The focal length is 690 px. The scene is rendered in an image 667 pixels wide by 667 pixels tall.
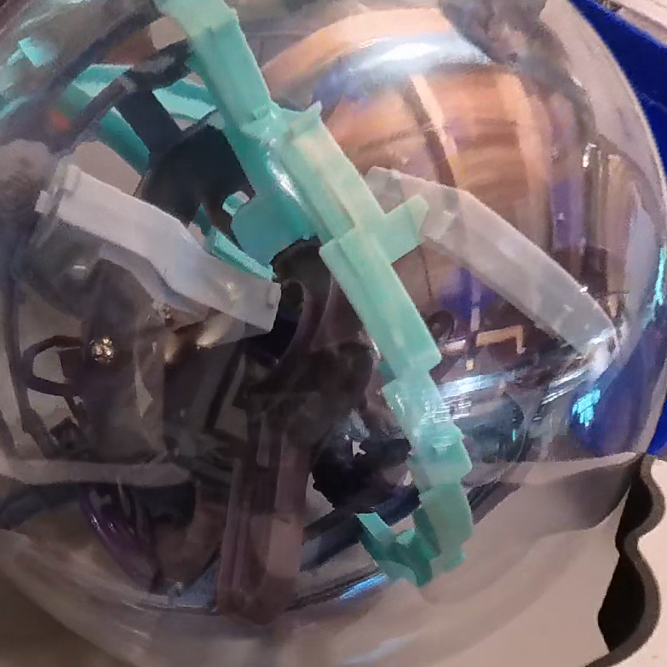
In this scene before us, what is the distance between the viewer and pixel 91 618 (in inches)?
4.25

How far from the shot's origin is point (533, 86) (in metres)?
0.117

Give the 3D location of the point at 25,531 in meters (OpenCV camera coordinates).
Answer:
(-0.050, 0.033, 0.105)

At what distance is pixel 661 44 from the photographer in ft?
1.546

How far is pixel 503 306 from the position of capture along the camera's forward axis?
0.345 ft

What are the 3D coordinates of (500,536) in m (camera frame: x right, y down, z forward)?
(0.027, 0.033, 0.107)

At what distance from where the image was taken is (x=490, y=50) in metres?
0.116

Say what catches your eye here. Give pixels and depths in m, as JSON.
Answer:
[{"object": "maze ball", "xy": [264, 250], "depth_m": 0.100}, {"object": "small steel ball", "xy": [100, 350], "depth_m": 0.102}]

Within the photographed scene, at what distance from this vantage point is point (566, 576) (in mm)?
247

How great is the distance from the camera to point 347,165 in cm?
9.9

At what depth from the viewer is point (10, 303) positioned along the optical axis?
10.5 cm
